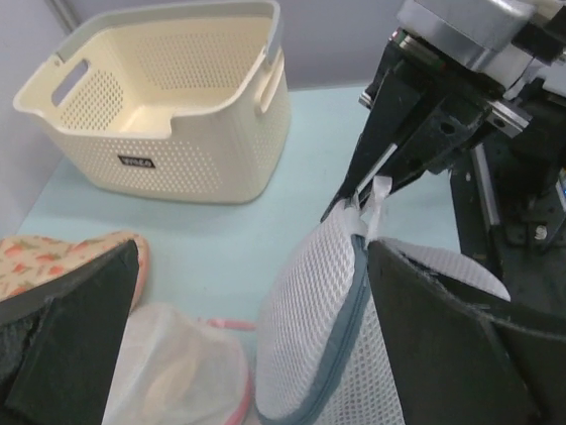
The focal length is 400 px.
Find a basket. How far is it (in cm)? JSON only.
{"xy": [163, 99], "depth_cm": 79.3}
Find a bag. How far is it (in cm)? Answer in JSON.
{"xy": [182, 377], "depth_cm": 41.6}
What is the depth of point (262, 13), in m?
0.590
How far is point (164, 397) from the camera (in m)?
0.401
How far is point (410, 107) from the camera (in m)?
0.202
